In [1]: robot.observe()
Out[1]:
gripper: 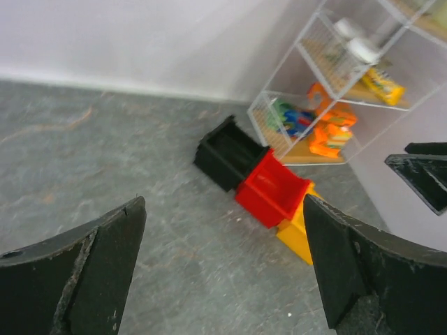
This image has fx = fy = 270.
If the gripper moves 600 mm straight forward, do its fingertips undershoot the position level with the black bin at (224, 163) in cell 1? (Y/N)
N.
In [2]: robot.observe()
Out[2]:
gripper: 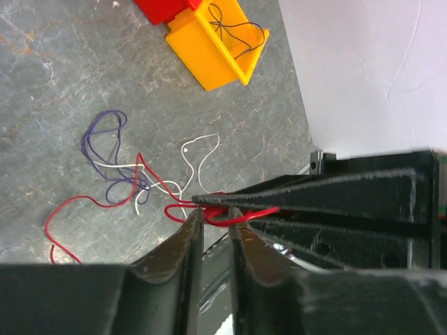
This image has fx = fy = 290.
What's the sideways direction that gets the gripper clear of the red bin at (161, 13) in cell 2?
right
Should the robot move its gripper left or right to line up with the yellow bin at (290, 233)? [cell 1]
right
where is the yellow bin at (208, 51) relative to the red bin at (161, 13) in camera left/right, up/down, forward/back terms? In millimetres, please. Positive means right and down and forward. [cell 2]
(+61, +41, +22)
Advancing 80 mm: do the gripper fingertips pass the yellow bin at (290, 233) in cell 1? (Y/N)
N.
